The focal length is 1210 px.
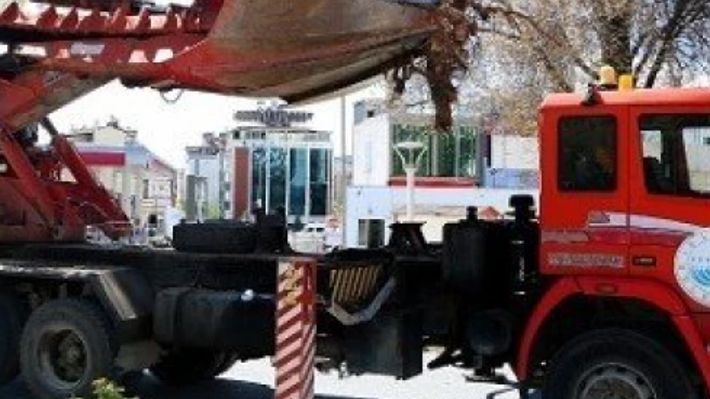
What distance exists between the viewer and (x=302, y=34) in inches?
401

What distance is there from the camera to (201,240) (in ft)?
34.4

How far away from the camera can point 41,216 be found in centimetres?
1138

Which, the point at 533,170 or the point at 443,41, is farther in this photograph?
the point at 533,170

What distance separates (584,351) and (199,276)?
3406 mm

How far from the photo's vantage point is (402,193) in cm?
4878

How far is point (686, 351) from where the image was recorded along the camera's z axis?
346 inches

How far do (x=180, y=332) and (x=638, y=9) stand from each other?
14145 mm

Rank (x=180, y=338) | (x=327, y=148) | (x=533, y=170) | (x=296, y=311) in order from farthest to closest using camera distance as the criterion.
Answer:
(x=327, y=148) → (x=533, y=170) → (x=180, y=338) → (x=296, y=311)

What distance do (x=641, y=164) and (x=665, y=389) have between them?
1552 mm

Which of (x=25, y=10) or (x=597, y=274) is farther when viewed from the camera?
(x=25, y=10)

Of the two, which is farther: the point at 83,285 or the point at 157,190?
the point at 157,190

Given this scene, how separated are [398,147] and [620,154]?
124 feet

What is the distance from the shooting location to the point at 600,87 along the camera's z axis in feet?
29.8

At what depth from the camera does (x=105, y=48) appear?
10.7 metres

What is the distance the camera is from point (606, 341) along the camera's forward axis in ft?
28.6

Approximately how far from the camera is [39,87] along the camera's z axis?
36.3ft

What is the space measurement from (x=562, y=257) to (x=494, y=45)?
14.3 m

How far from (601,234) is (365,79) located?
11.9 feet

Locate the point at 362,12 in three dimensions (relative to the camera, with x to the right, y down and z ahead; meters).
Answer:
(0.06, -1.60, 10.29)

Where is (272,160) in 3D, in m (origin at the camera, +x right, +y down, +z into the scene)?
(-4.84, -2.29, 70.31)

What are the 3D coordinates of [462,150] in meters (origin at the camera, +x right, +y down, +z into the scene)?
(4.89, -2.30, 56.52)

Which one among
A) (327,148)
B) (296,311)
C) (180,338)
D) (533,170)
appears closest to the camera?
(296,311)
